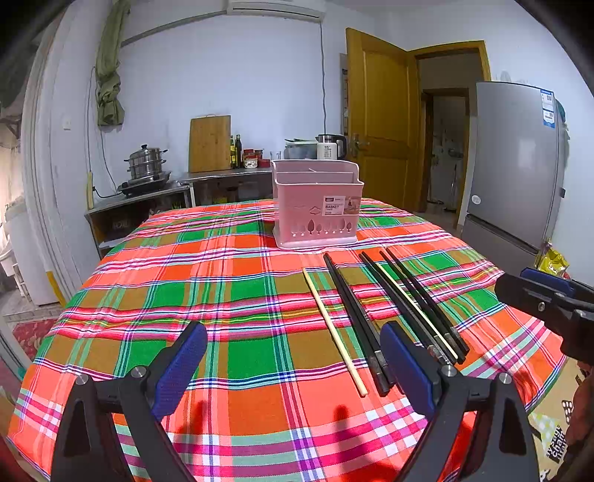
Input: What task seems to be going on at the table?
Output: It looks like chopsticks are being picked up from the table, perhaps to go into a holder.
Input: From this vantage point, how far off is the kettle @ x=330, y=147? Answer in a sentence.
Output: The photo places the kettle @ x=330, y=147 at a depth of 54 inches.
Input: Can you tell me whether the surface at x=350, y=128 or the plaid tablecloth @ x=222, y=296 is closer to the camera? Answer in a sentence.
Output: Depth-wise, of the surface at x=350, y=128 and the plaid tablecloth @ x=222, y=296, the nearer is the plaid tablecloth @ x=222, y=296.
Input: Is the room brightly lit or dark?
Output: The room is brightly lit.
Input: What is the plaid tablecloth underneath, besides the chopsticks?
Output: The tablecloth is under a pink plastic basket.
